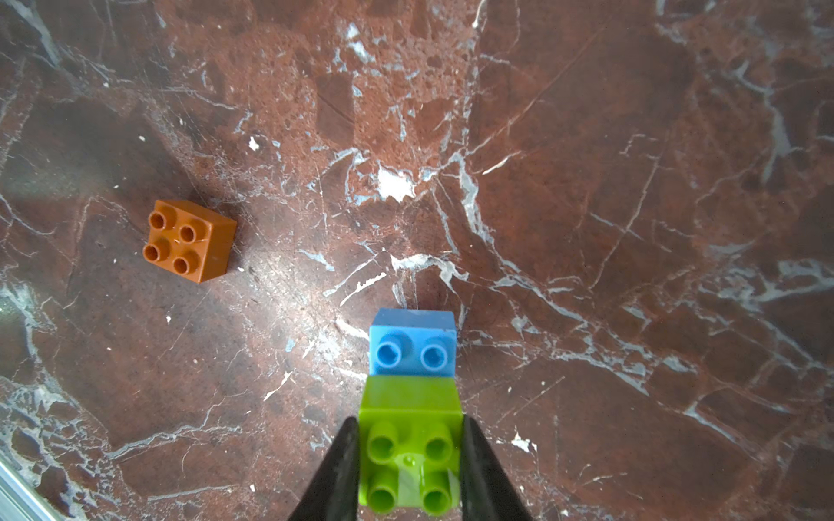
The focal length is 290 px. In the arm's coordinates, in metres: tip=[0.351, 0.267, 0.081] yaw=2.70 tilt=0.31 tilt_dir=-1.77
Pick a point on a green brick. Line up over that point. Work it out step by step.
Green brick: at (409, 397)
Going straight down, the gripper lands at: (409, 430)
Gap right in the image ≈ 0.000 m
Gap up in the image ≈ 0.011 m
Image right, in the arm's axes = (cos(yaw), sin(yaw)) = (cos(2.70), sin(2.70)) = (-0.904, 0.427)
Image up, in the arm's axes = (-sin(yaw), cos(yaw)) = (-0.427, -0.904)
Move = gap right × image right + gap up × image up = 0.000 × (-0.904, 0.427) + 0.011 × (-0.427, -0.904) = (-0.005, -0.010) m
Target = tip + move = (0.351, 0.267) + (-0.005, -0.010) = (0.346, 0.257) m
Distance to move = √((-0.005)² + (-0.010)²) = 0.011 m
Lined up before moving (within 0.02 m)? 0.011 < 0.02, so yes
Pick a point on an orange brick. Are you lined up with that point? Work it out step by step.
Orange brick: at (190, 242)
Going straight down, the gripper lands at: (409, 430)
Gap right in the image ≈ -0.112 m
Gap up in the image ≈ 0.051 m
Image right, in the arm's axes = (cos(yaw), sin(yaw)) = (cos(2.70), sin(2.70)) = (-0.904, 0.427)
Image up, in the arm's axes = (-sin(yaw), cos(yaw)) = (-0.427, -0.904)
Move = gap right × image right + gap up × image up = -0.112 × (-0.904, 0.427) + 0.051 × (-0.427, -0.904) = (0.079, -0.094) m
Target = tip + move = (0.351, 0.267) + (0.079, -0.094) = (0.430, 0.173) m
Distance to move = √(0.079² + (-0.094)²) = 0.123 m
Lined up (within 0.02 m)? 0.123 ≥ 0.02, so no
